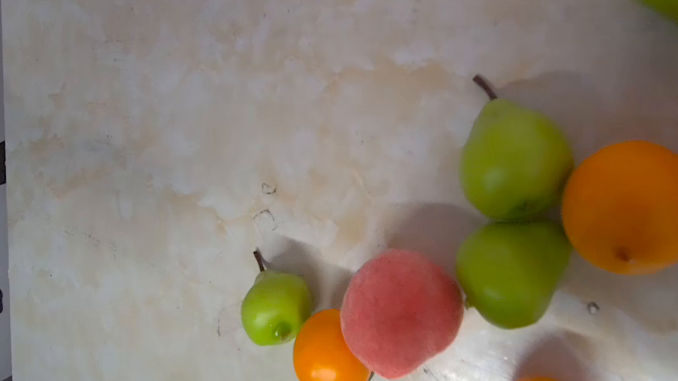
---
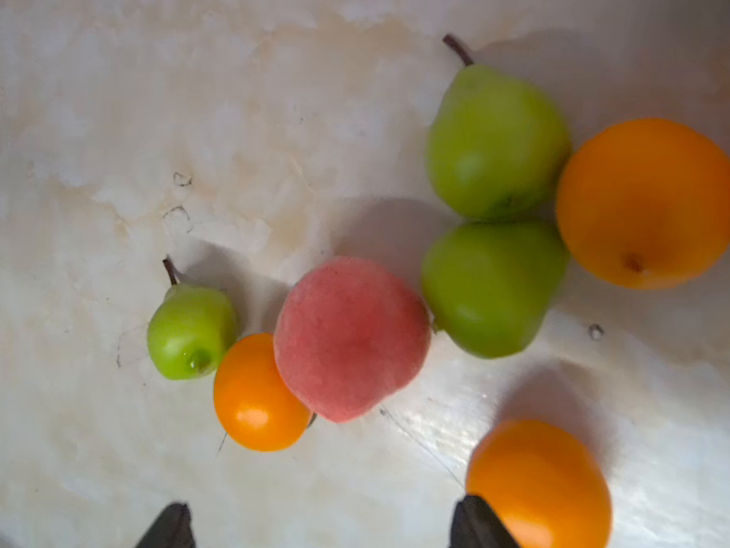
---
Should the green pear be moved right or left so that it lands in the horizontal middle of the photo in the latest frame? left
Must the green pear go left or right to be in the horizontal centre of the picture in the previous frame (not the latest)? left
